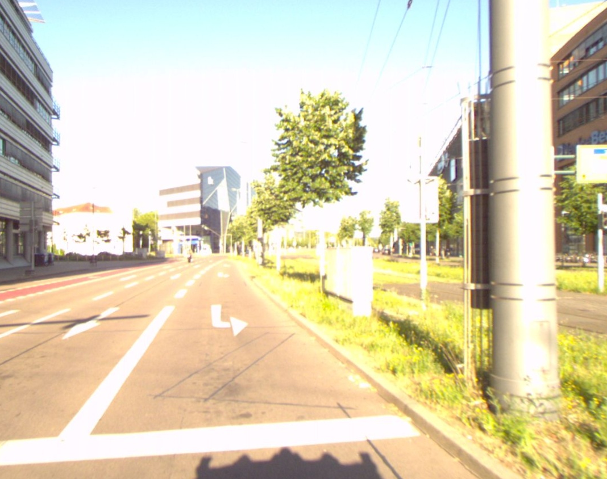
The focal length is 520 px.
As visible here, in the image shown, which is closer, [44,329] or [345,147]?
[44,329]

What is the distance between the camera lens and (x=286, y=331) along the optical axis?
1033 cm

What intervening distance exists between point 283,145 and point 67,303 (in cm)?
869

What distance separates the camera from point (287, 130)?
560 inches

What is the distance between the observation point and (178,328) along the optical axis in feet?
34.4

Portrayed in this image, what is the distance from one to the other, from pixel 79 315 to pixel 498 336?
1127 centimetres

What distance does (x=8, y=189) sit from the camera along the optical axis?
3794 cm

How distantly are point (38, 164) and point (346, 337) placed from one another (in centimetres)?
4808

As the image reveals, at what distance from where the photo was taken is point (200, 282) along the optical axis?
80.4ft

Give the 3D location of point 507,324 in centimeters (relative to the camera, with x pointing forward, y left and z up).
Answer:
(461, -159, -70)

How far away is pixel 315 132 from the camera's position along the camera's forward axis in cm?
1415

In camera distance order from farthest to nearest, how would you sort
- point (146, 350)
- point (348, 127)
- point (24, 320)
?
point (348, 127), point (24, 320), point (146, 350)

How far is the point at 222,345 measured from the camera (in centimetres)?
871

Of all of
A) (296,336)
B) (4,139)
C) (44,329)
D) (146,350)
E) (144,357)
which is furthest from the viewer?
(4,139)

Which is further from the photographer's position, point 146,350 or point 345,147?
point 345,147

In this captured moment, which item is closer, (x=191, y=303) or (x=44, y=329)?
(x=44, y=329)

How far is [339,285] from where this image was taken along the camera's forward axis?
11.6 metres

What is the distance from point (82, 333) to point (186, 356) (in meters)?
3.48

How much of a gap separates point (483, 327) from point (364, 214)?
56.4m

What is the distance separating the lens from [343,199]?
591 inches

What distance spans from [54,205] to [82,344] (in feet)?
171

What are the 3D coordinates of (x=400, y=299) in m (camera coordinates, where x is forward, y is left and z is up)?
(18.27, -2.99, -2.04)

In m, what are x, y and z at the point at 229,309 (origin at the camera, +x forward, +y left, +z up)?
(13.88, 2.14, -1.89)
